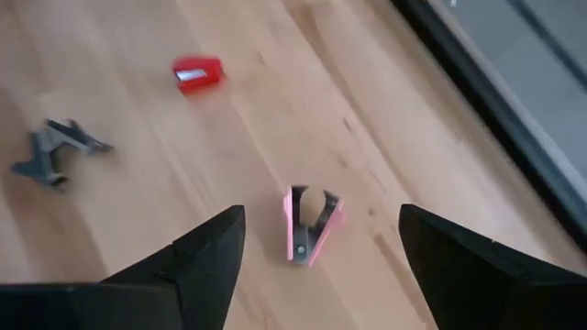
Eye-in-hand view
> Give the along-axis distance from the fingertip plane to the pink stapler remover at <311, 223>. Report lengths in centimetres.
9.9 centimetres
